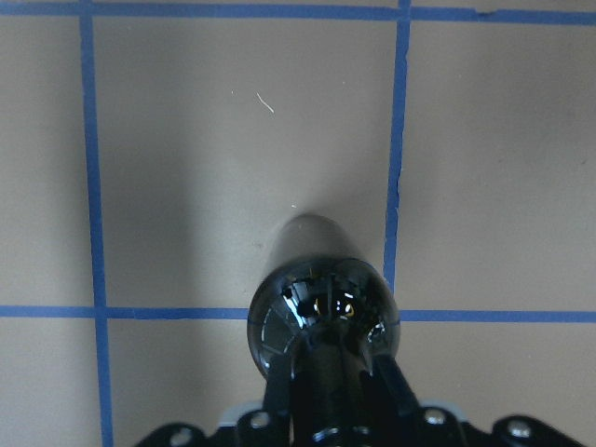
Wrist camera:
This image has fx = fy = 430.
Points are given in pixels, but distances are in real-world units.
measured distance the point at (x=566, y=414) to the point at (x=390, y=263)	22 centimetres
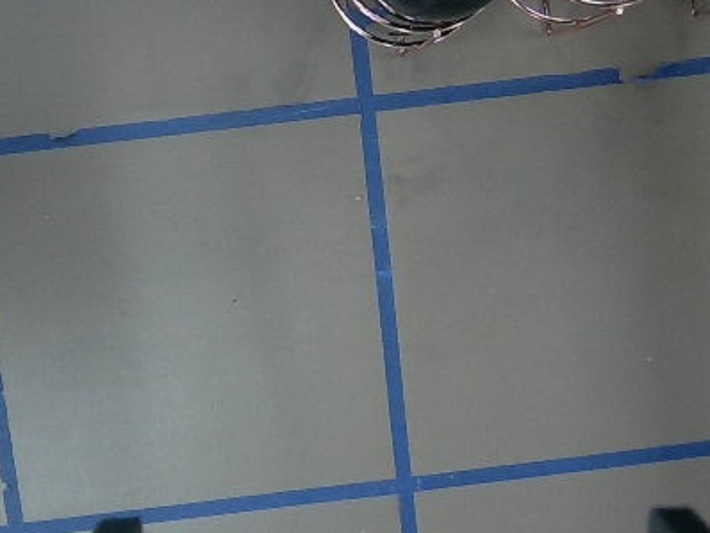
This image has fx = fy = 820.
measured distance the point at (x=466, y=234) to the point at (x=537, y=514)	19 centimetres
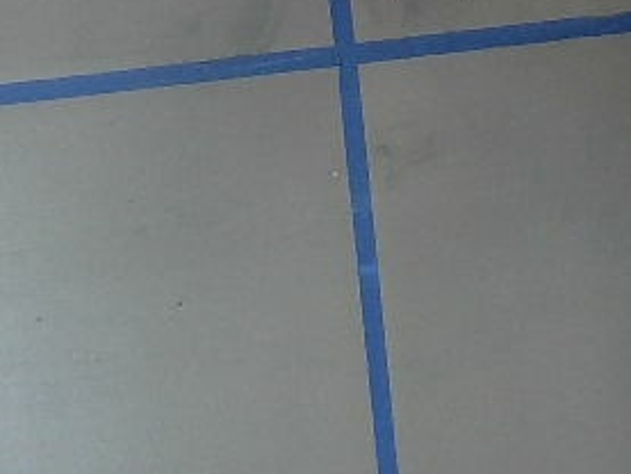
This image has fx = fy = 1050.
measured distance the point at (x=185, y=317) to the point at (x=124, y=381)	4 centimetres
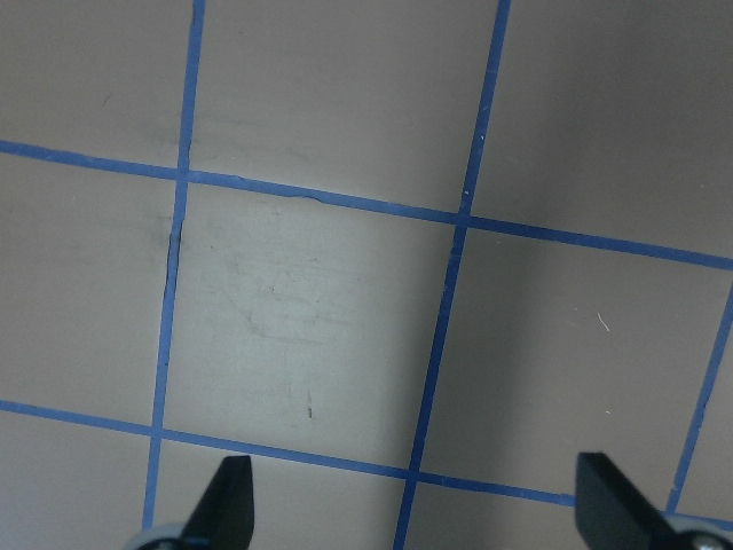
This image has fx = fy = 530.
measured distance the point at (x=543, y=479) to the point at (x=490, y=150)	30 centimetres
